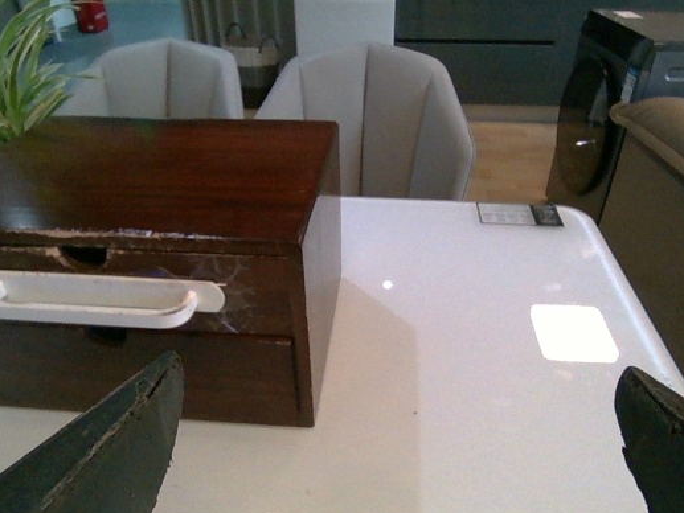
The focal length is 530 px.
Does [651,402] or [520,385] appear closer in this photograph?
[651,402]

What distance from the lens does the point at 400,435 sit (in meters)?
0.499

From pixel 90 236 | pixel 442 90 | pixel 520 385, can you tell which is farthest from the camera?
pixel 442 90

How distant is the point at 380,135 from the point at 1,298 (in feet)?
2.572

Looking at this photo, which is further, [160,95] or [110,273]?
[160,95]

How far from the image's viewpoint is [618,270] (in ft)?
2.401

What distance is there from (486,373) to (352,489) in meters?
0.203

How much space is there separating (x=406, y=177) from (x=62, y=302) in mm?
768

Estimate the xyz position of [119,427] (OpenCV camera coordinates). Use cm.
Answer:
(-3.2, 2.5, 7.7)

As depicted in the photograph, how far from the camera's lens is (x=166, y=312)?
1.300 feet

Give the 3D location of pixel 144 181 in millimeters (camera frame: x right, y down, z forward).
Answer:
(-170, -64, 458)

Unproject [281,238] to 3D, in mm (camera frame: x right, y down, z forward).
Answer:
(-44, -13, 381)

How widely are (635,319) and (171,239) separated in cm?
56.6

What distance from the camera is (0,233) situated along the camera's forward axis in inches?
15.68

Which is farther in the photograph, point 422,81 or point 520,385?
point 422,81

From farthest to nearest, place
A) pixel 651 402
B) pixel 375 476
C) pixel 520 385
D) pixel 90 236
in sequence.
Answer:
1. pixel 520 385
2. pixel 375 476
3. pixel 90 236
4. pixel 651 402

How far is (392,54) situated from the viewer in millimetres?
1019

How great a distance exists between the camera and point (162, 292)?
0.416 m

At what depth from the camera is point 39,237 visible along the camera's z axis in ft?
1.303

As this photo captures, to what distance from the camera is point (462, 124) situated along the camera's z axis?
3.252ft

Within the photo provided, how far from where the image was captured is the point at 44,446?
73mm

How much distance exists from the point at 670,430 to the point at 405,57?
1.022 m

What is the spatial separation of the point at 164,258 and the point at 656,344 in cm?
56.2
